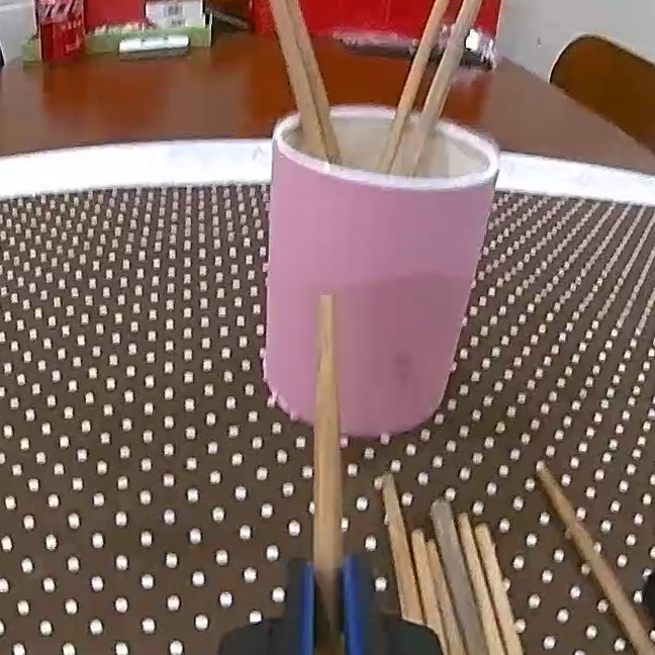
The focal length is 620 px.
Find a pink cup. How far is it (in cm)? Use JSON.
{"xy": [395, 247], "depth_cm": 18.8}
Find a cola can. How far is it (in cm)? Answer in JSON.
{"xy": [59, 1], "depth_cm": 64.9}
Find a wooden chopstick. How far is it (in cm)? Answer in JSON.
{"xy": [575, 530], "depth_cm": 21.9}
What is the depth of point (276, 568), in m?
0.20
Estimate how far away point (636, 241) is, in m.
0.40
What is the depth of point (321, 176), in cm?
17.9
